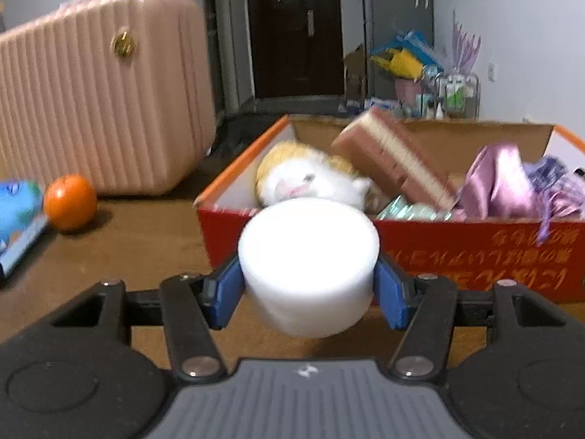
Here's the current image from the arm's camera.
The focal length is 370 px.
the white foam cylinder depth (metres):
0.125
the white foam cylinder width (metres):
0.048
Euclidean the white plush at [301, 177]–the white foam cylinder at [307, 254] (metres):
0.114
